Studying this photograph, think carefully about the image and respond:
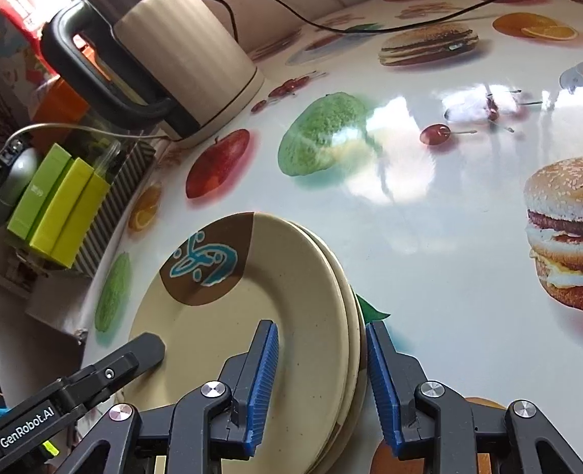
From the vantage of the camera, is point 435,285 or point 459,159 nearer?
point 435,285

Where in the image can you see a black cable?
[383,30]

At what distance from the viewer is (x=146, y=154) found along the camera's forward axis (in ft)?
1.468

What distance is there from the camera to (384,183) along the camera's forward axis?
0.553 ft

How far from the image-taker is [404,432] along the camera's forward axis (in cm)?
6.3

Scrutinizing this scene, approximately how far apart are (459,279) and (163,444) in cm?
12.5

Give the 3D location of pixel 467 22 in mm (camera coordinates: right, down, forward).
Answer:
(160, -206, 210)

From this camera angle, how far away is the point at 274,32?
43.9 centimetres

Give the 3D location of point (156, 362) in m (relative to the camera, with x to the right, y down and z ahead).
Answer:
(-0.079, 0.070, 0.158)

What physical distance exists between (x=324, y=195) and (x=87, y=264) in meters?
0.351

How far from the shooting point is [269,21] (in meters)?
0.424

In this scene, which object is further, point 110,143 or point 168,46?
point 110,143

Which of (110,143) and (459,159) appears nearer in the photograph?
(459,159)

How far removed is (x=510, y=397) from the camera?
83 mm

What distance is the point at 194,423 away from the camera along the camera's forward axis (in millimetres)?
65

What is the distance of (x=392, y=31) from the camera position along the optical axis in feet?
0.867

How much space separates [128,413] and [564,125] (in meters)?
0.230

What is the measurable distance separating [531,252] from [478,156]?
2.45 inches
